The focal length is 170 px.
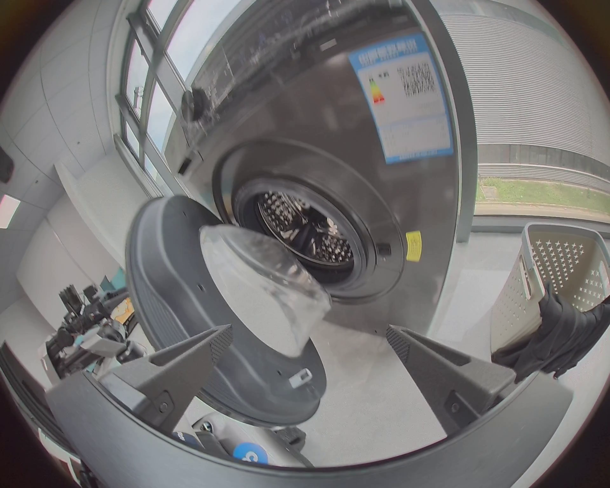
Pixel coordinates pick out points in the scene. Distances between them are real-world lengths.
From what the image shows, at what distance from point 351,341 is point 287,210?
57.6 centimetres

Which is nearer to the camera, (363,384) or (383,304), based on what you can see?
(383,304)

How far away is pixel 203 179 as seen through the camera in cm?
32.0

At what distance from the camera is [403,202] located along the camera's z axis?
16.2 centimetres

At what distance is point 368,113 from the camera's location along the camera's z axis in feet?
0.382

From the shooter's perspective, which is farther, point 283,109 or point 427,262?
point 427,262

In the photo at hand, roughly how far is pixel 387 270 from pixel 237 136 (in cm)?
30.5

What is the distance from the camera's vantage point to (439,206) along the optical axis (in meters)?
0.142

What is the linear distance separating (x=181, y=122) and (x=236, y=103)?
6.87 inches

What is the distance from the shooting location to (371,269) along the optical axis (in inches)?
10.80

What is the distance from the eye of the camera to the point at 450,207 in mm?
136

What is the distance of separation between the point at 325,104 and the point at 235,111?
0.118 metres

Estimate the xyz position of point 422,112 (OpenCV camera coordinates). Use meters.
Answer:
(0.096, -0.108, 0.094)

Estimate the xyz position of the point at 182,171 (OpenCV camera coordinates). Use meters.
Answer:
(-0.315, -0.186, 0.342)

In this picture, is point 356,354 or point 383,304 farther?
point 356,354

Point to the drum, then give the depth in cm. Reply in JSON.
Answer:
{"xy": [306, 228], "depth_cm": 69.3}

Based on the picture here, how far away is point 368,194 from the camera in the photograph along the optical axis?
17.9 centimetres

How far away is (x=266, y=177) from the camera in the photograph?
0.237 m
